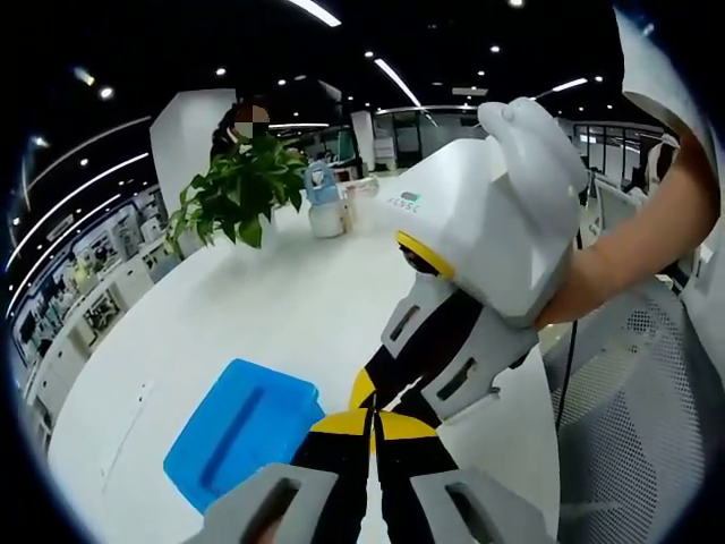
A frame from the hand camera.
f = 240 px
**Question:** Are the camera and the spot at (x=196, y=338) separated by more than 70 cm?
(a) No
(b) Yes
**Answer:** (a)

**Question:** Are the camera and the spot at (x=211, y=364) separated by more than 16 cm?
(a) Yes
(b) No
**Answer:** (a)

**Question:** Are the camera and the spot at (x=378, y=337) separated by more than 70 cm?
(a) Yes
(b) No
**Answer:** (b)

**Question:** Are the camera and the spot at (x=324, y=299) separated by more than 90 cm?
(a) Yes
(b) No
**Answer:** (b)

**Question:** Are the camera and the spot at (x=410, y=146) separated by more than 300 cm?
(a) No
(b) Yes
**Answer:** (b)

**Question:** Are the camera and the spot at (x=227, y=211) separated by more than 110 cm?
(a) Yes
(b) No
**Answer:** (b)

